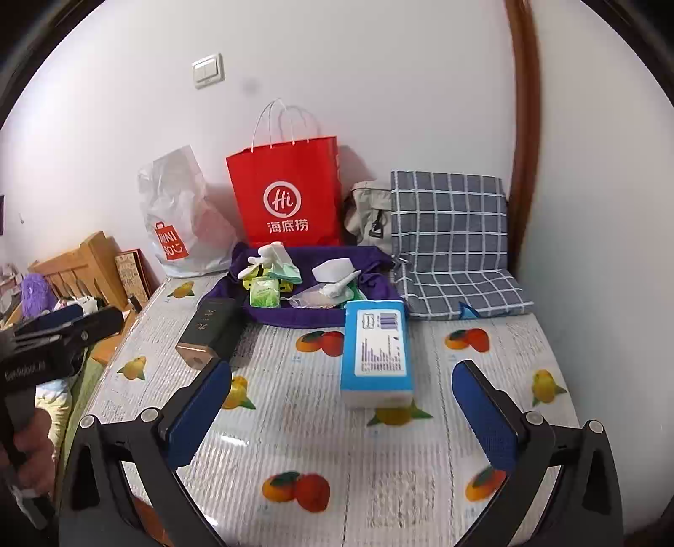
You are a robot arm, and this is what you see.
Looking through the camera, point [345, 463] is about 26.5 cm away.
Measured point to point, point [245, 144] and point [345, 463] are 70.0 cm apart.
Depth-wise, of point [545, 269] and point [214, 458], the nearer is point [214, 458].
Looking through the camera, point [245, 144] is about 56.3 cm away.
Ranking point [464, 109] and point [418, 340] by depth, the farther comes out as point [464, 109].
Relative to the camera, point [472, 121] sits at a depth of 49.4 cm.
